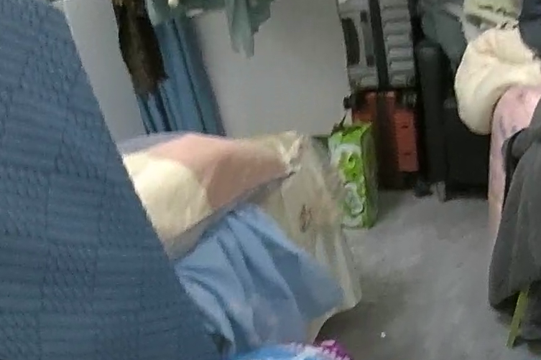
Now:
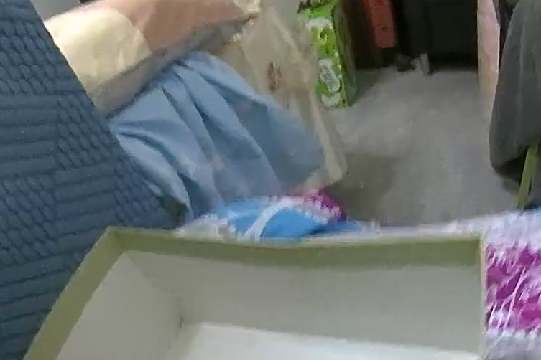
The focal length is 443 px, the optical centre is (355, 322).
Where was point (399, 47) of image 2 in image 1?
[419, 172]
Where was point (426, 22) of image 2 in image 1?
[445, 152]
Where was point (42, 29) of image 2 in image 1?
[134, 193]
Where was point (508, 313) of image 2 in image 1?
out of view
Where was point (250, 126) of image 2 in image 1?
[283, 270]
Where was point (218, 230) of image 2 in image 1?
out of view
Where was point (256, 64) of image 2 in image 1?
[292, 207]
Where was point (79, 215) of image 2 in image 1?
[154, 346]
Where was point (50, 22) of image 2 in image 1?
[127, 160]
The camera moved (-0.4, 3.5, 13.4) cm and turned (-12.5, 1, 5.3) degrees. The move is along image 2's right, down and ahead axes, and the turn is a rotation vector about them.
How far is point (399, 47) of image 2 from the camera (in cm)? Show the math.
In image 1: (419, 172)
Lens distortion: too large to triangulate
Depth by eye ≈ 137.7 cm
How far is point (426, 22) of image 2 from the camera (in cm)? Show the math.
In image 1: (445, 152)
Lens distortion: too large to triangulate
Depth by eye ≈ 120.1 cm
